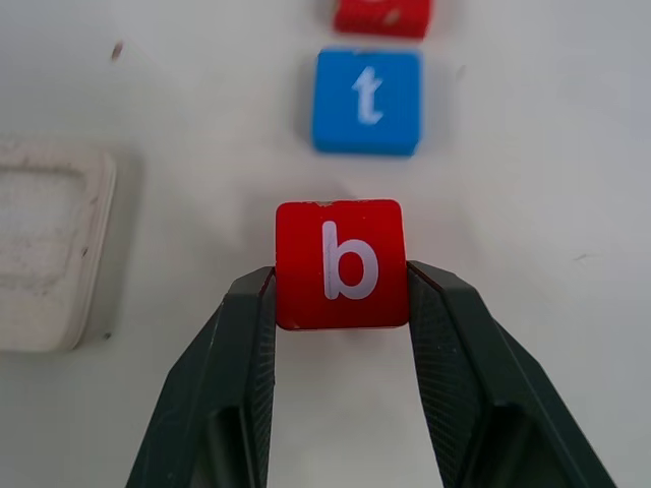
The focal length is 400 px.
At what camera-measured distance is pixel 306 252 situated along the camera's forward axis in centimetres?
9.9

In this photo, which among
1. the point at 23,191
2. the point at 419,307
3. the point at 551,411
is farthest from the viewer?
the point at 23,191

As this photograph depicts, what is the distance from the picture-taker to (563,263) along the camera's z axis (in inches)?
5.07

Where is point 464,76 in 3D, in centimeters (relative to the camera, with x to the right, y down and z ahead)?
(5.2, -6.1, 14.4)

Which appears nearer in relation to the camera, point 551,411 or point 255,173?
point 551,411

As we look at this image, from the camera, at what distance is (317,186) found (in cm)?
13.2

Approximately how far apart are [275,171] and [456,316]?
0.083 m

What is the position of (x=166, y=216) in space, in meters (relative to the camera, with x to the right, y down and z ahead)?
(-0.049, -0.009, 0.129)

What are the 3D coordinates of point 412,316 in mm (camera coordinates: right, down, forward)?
(22, 17, 94)

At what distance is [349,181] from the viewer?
0.132m

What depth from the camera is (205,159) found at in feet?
0.442

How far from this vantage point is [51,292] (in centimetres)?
11.5

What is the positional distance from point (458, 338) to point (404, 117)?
80mm

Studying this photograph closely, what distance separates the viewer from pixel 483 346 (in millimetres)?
65

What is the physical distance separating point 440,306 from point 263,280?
1.46 inches

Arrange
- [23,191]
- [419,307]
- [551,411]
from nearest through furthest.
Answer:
1. [551,411]
2. [419,307]
3. [23,191]

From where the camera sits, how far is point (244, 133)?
137 millimetres

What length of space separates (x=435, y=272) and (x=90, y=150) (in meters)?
0.110

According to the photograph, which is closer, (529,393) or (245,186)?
(529,393)

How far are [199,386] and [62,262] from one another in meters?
0.082

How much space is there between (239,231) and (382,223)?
5.1 cm

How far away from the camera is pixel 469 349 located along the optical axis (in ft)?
0.213
